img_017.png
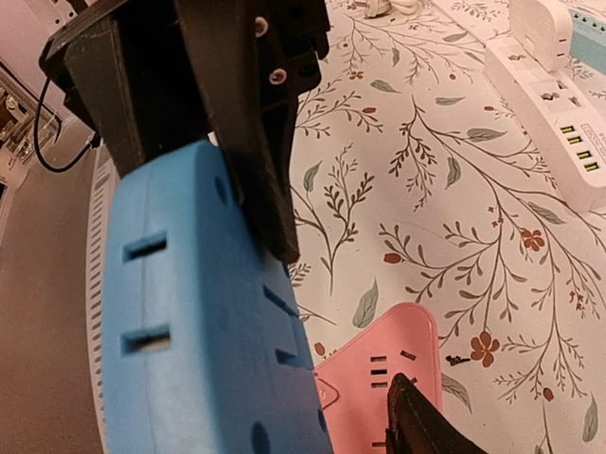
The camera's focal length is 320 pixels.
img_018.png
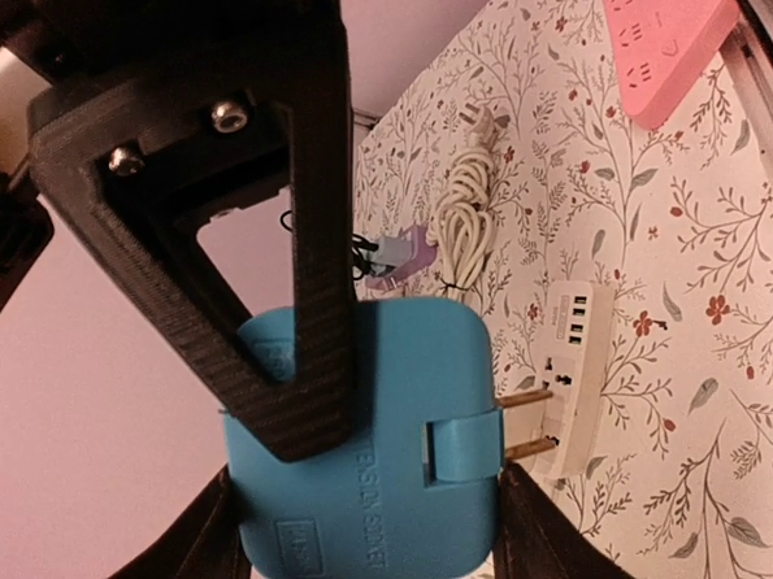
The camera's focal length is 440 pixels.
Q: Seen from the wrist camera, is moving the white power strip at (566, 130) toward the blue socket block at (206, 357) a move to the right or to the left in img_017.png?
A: left
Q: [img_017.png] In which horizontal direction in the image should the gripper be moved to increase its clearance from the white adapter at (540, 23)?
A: left
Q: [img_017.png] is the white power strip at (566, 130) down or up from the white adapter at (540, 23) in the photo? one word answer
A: down
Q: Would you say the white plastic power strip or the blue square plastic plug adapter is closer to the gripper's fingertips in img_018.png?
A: blue square plastic plug adapter
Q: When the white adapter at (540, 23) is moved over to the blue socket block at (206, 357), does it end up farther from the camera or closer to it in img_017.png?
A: closer
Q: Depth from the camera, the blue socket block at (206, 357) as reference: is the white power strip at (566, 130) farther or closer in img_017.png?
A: farther
